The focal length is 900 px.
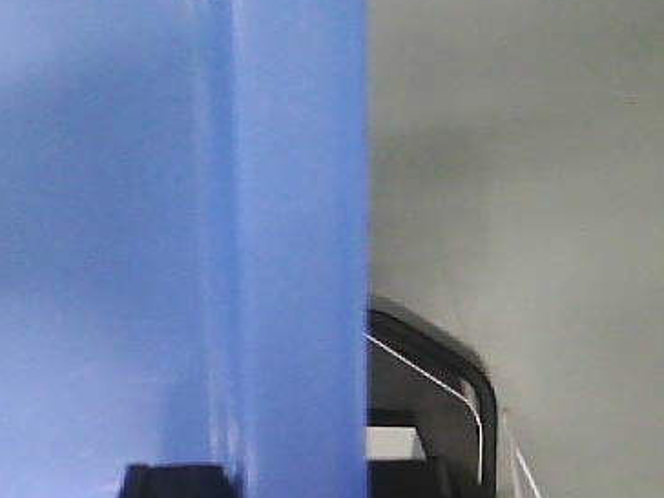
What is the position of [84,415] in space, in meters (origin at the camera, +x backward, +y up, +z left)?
(-0.157, -0.029, 0.044)

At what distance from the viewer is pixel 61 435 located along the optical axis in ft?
0.52

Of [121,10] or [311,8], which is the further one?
[121,10]

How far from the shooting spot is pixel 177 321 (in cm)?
16.0

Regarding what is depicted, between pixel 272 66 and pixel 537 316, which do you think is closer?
pixel 272 66

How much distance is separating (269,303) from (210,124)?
6.5 cm

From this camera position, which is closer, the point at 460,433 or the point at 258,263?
the point at 258,263

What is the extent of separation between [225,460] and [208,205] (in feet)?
0.15

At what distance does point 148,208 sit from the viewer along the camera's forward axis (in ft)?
0.51

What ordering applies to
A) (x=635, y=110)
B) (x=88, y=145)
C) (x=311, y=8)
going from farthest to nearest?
(x=635, y=110)
(x=88, y=145)
(x=311, y=8)

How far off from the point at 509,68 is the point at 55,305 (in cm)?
92.4

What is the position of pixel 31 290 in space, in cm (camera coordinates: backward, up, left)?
(-15.0, -0.7, 5.1)

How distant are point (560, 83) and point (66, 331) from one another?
907mm

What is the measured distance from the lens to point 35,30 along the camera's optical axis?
0.15 m

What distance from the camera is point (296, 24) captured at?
0.311ft

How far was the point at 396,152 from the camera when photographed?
1147 millimetres

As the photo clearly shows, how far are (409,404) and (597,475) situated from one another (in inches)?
8.83

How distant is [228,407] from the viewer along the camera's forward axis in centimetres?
15.2

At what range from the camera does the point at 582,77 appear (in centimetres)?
97.4

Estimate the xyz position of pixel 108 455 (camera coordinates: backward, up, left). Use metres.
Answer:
(-0.162, -0.038, 0.041)

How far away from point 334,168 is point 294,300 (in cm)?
1.5

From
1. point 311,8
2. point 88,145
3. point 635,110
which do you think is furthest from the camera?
point 635,110

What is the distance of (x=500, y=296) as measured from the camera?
101.8 cm
